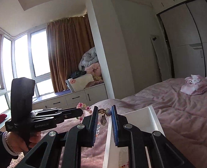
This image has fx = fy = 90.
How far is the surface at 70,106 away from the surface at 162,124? 145.1 centimeters
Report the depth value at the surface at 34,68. 174.2 centimeters
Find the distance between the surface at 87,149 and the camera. 35.2 centimeters
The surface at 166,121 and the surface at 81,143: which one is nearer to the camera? The surface at 81,143
